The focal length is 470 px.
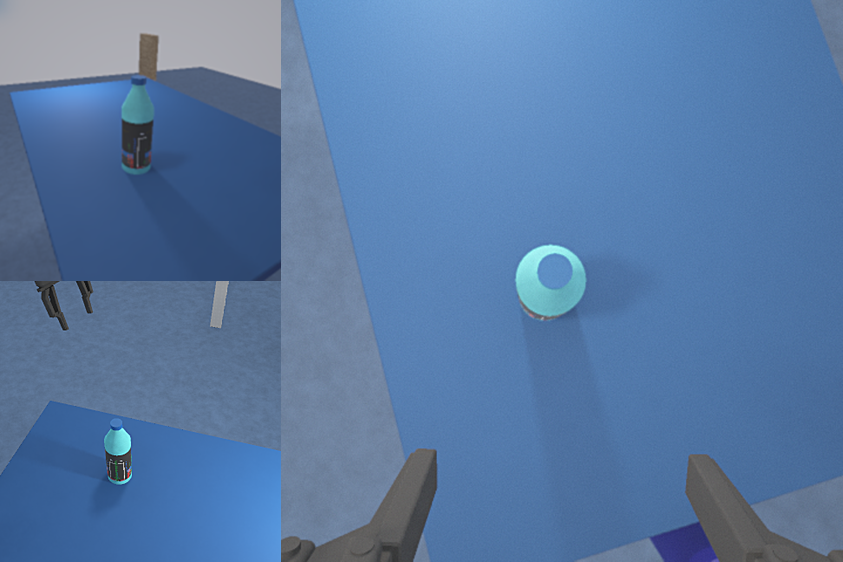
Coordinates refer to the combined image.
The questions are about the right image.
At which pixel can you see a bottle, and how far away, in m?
(552, 277), 0.395 m

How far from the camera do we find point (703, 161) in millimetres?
645

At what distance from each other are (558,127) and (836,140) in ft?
1.25

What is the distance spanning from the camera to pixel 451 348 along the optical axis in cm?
58.9

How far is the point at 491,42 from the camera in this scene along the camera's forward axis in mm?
643

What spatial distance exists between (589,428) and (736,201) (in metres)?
0.36

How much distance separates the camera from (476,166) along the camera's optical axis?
62.0 centimetres

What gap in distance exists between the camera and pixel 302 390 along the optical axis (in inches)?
56.20

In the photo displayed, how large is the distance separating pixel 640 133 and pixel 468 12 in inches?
11.50

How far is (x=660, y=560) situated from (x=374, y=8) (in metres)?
1.58

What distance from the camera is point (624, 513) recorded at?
58.2 cm

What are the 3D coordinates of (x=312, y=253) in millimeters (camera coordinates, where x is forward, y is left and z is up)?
(1480, 810, 89)

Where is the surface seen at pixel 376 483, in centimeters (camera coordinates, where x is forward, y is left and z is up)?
(141.3, 57.0, -62.4)

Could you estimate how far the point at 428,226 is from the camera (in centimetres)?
60.5

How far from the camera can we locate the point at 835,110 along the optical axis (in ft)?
2.19
